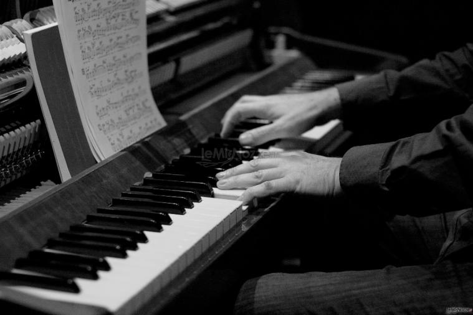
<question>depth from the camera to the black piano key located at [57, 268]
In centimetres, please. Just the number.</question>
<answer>99.4</answer>
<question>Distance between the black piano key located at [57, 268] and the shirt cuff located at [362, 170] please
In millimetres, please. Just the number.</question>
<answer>446</answer>
